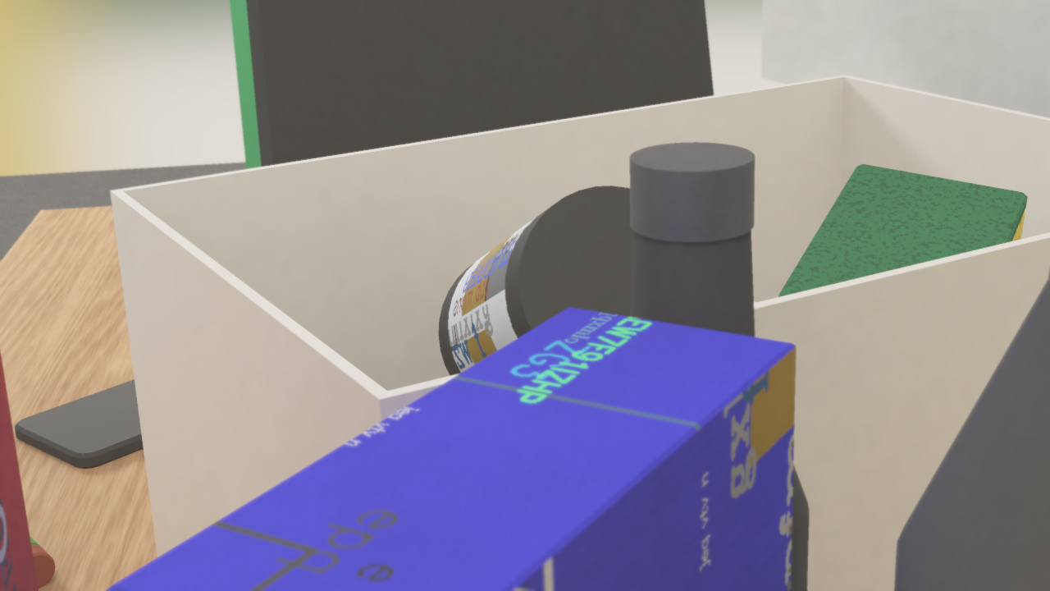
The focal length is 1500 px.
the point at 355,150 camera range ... 44.6 inches.
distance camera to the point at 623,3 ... 46.1 inches.
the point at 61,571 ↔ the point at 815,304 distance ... 14.7 inches.
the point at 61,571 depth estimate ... 25.7 inches.
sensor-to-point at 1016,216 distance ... 22.9 inches.
